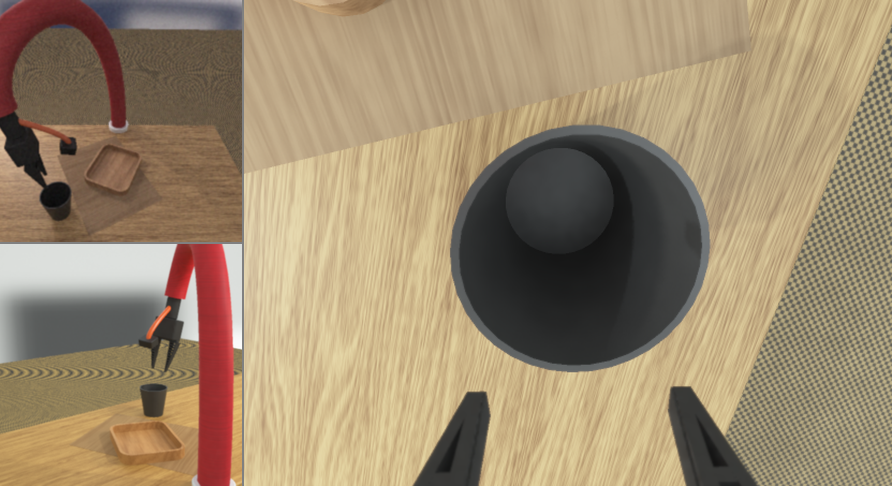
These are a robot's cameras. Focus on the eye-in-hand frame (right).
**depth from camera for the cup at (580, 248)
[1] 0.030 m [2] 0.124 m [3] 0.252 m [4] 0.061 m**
[3]

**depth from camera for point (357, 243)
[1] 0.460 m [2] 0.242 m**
[2]

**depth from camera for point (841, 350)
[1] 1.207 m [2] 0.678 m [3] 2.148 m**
[1]

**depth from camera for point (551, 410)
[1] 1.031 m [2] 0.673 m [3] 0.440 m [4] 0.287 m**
[4]

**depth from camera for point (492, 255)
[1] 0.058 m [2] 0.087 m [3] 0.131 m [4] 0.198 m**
[4]

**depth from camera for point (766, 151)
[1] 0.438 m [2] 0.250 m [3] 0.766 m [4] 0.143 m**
[2]

